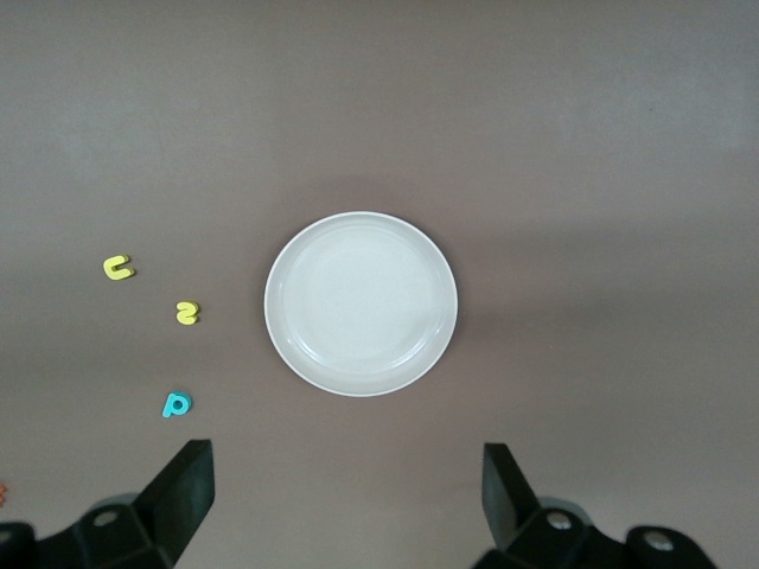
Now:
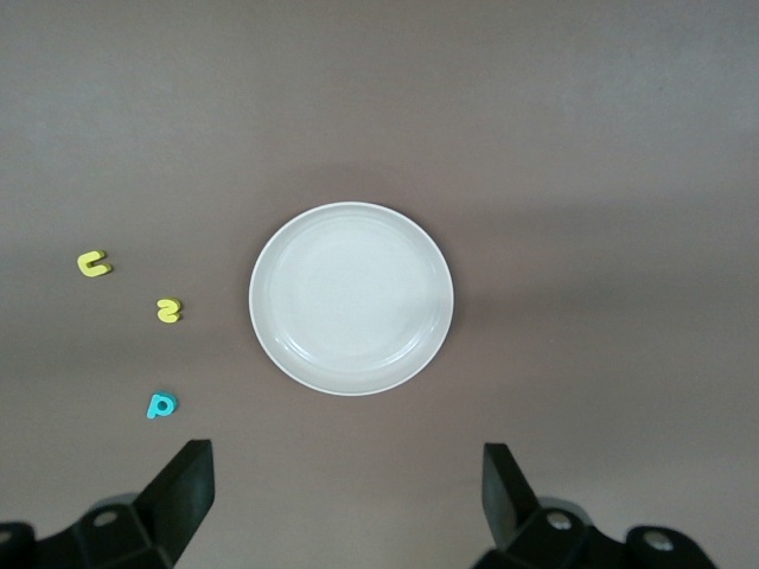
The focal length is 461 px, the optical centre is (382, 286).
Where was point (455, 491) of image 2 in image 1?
[458, 492]
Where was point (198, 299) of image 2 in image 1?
[215, 302]
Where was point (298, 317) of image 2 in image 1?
[309, 320]
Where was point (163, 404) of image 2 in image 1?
[178, 404]
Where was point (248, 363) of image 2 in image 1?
[261, 364]
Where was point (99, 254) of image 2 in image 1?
[123, 258]
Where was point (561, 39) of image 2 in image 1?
[558, 64]
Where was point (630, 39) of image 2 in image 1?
[622, 64]
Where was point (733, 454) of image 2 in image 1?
[727, 460]
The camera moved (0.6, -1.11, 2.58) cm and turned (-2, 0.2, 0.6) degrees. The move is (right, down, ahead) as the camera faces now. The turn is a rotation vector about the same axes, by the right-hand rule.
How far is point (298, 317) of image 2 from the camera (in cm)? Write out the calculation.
Match in image 1: (309, 320)
Lens distortion: small
With the camera's turn undone = (309, 320) rotated by (2, -0.2, -0.6) degrees = (308, 305)
Disparity in y = 305 - 317 = -12 px
Pixels from centre = 305 - 286 = 19 px
Depth = (focal length × move down - pixels from centre × move ahead) / disparity = (461 × (-1.11) - 19 × 2.58) / (-12) = (-511.71 - 49.02) / (-12) = -560.73 / (-12) = 46.7 cm
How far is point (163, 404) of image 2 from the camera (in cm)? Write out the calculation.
Match in image 1: (178, 404)
Lens distortion: small
With the camera's turn undone = (178, 404) rotated by (2, -0.2, -0.6) degrees = (179, 389)
Disparity in x = 179 - 163 = 16 px
Pixels from centre = 179 - 382 = -203 px
Depth = (focal length × move right - pixels from centre × move ahead) / disparity = (461 × 0.6 - (-203) × 2.58) / 16 = (276.6 - (-523.74)) / 16 = 800.34 / 16 = 50.0 cm
